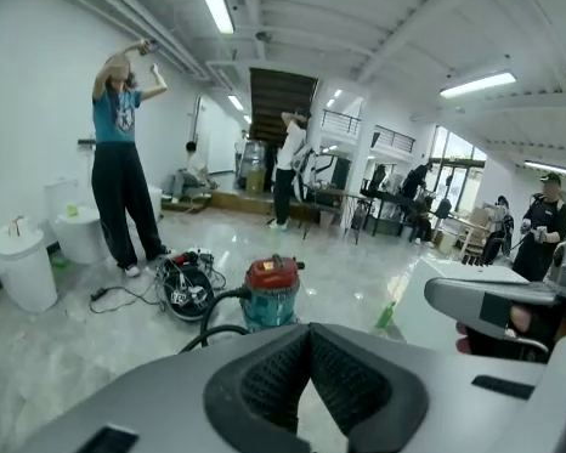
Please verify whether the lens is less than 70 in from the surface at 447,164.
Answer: no
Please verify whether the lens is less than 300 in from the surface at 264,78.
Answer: yes
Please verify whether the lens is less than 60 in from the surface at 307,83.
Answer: no
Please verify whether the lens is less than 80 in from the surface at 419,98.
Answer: no
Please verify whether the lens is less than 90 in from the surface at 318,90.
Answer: no
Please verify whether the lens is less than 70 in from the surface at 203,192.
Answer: no
